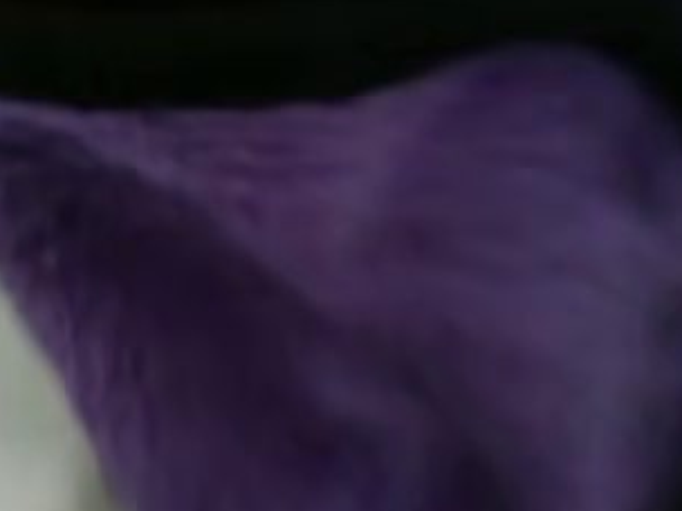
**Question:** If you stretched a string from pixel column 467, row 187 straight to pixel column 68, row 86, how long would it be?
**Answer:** Approx. 4.3 cm.

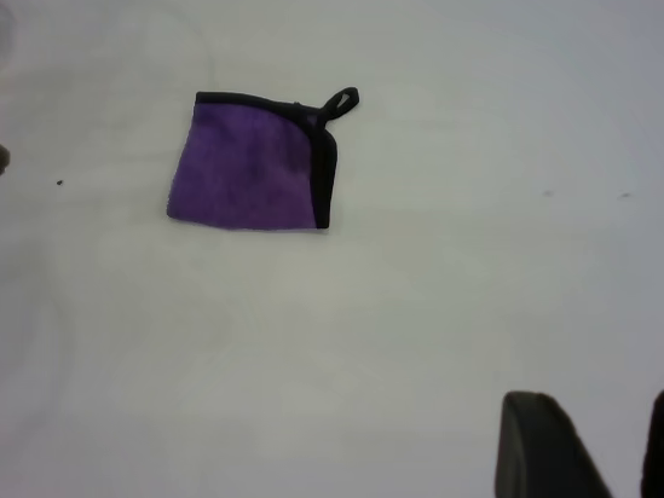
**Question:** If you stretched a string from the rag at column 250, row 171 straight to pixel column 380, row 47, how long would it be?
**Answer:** Approx. 17.6 cm.

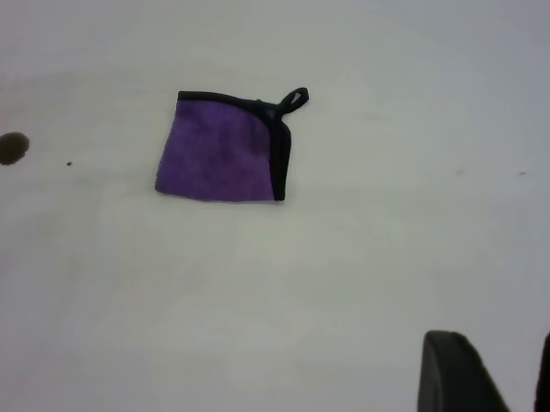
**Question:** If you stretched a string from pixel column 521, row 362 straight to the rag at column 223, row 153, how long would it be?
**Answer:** Approx. 30.9 cm.

